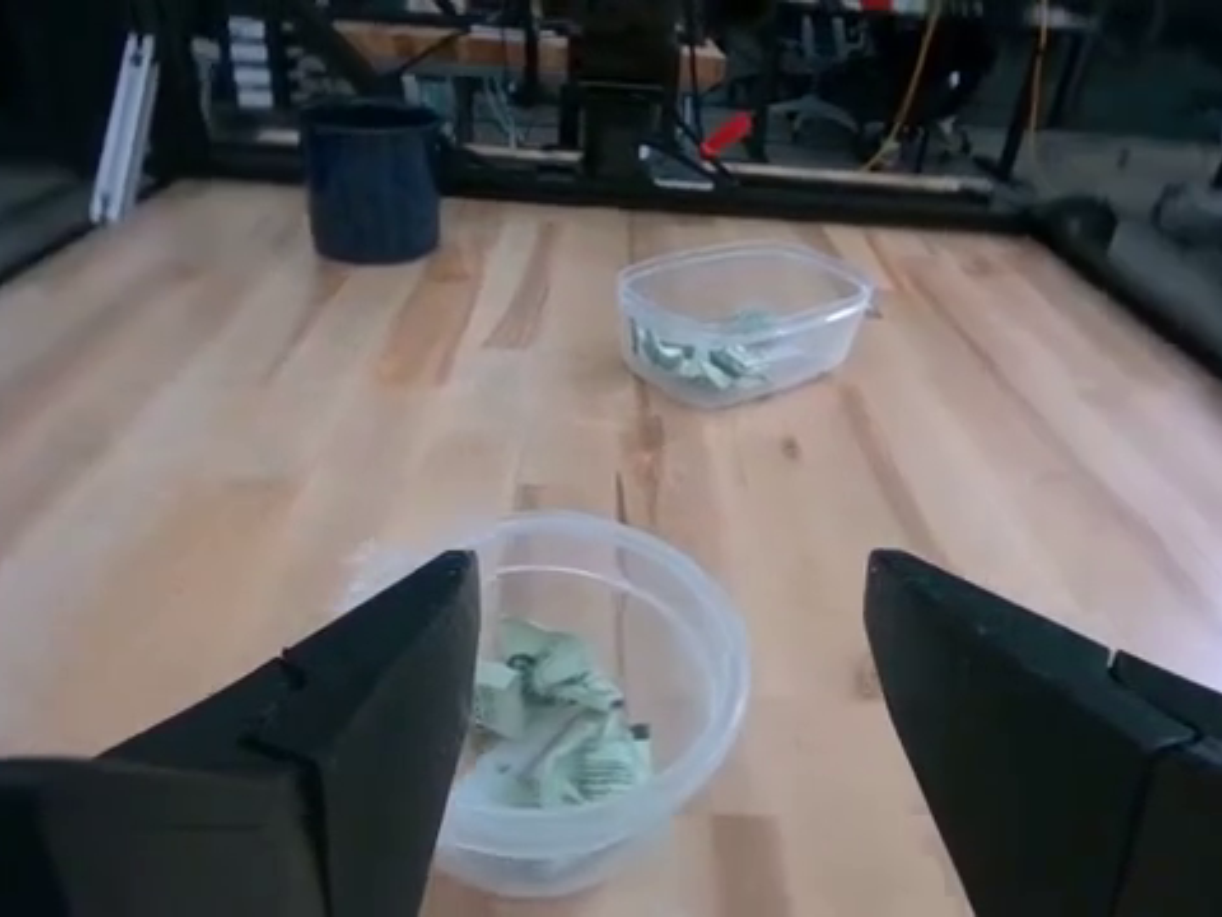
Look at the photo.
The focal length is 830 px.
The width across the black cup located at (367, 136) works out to 0.081 m.
